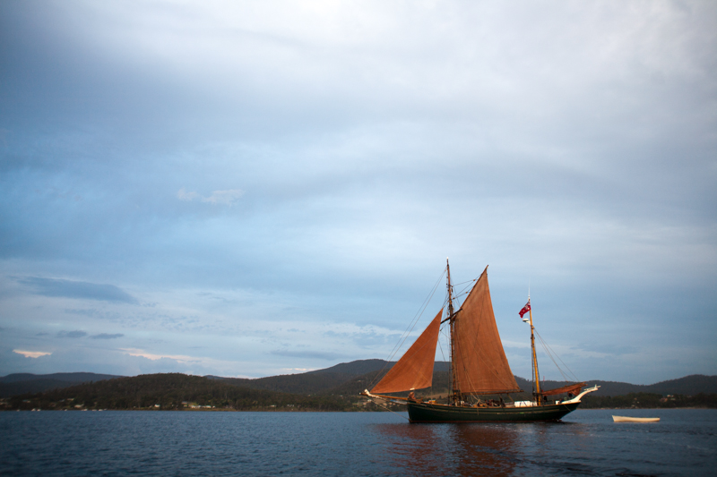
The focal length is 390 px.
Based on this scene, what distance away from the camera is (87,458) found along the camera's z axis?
104 ft

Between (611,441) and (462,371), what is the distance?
2114 cm

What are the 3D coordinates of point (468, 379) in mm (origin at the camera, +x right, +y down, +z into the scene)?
(15841, 20432, 56250)

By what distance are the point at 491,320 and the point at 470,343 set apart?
441 cm

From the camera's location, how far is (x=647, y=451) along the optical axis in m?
31.3

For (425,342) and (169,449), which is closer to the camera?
(169,449)

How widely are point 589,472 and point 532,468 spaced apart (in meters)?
3.19

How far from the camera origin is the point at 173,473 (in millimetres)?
25156

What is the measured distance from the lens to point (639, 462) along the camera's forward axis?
26.7m

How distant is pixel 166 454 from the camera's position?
34.9 meters

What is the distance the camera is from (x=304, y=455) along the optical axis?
111 feet

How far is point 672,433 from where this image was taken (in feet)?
150

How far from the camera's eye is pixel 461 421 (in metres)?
53.2

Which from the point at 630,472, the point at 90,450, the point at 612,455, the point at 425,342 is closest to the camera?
the point at 630,472

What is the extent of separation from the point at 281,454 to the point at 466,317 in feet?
105

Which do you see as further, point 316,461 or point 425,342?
point 425,342

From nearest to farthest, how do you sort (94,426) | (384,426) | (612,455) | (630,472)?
1. (630,472)
2. (612,455)
3. (384,426)
4. (94,426)

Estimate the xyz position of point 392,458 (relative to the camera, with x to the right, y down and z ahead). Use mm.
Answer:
(2573, 16878, 29844)

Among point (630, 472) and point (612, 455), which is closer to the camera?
point (630, 472)

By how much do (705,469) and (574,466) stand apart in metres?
7.41

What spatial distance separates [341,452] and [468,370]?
27.2m

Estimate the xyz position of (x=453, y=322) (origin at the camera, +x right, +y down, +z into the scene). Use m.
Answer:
(14.24, 12.69, 58.72)

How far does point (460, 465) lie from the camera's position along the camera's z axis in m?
26.2
